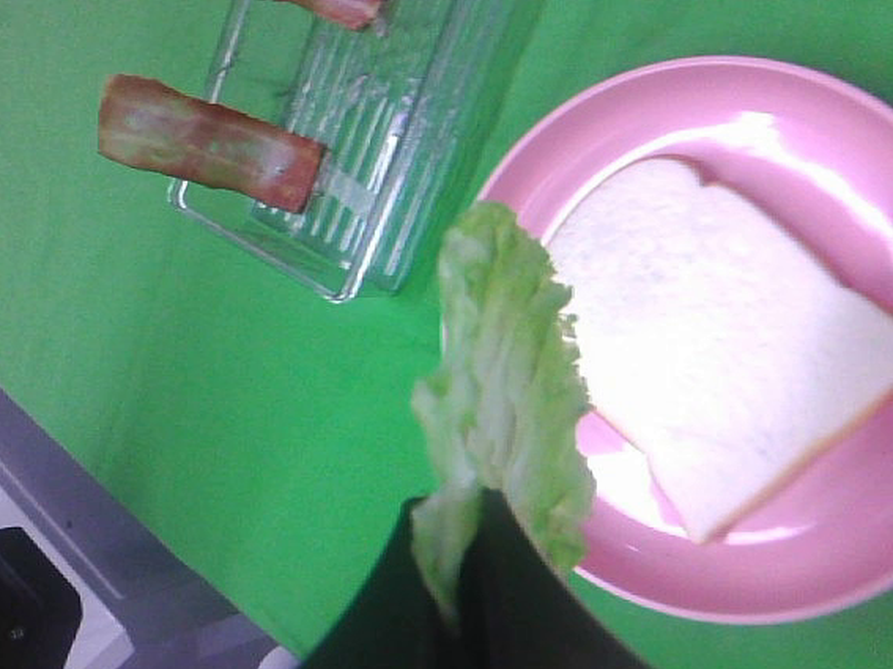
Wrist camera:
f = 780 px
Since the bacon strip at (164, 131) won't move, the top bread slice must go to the left in the image to meet it.
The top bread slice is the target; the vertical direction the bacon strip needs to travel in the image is down.
